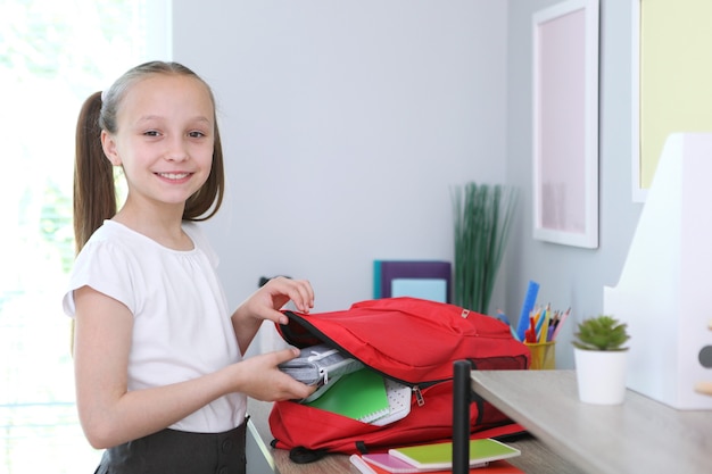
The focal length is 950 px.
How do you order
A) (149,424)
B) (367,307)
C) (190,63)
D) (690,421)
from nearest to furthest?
1. (690,421)
2. (149,424)
3. (367,307)
4. (190,63)

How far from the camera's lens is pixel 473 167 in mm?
2268

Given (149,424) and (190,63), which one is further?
(190,63)

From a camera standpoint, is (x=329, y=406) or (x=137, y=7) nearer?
(x=329, y=406)

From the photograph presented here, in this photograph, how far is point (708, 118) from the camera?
55.2 inches

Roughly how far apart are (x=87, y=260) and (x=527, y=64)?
1263 mm

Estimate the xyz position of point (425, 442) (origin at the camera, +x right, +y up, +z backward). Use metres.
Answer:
(0.10, -0.30, -1.37)

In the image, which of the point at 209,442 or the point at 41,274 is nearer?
the point at 209,442

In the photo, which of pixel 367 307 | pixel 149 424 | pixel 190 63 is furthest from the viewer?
pixel 190 63

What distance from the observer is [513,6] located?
87.8 inches

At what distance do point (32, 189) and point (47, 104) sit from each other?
20 cm

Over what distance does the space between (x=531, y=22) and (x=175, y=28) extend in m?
0.79

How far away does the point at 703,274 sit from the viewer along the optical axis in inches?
37.7

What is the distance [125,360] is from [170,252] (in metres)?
0.19

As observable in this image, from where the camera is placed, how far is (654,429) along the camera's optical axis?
0.88 metres

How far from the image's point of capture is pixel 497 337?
4.83 feet

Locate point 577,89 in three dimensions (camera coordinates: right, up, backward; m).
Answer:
(0.43, 0.29, -1.86)

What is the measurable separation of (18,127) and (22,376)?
1.90ft

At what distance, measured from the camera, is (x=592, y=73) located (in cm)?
178

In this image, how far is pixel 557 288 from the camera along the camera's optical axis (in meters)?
1.98

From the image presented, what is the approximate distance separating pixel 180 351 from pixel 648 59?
0.91 metres

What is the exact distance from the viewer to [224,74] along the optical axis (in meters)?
2.12

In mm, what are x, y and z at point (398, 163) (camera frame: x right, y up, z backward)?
(100, 174, -2232)
